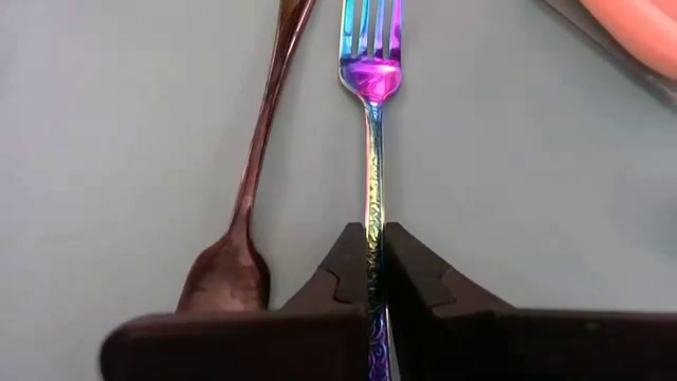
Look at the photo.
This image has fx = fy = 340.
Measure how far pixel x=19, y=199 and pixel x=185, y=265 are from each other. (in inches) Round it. Close to 2 inches.
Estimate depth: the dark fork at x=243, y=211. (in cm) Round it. Approximately 10 centimetres.
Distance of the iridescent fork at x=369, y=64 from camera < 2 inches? No
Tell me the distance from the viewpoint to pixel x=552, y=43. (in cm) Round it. 13 centimetres or so.
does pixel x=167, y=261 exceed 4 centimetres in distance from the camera Yes
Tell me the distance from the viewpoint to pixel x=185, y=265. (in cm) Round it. I'd say 9 centimetres.
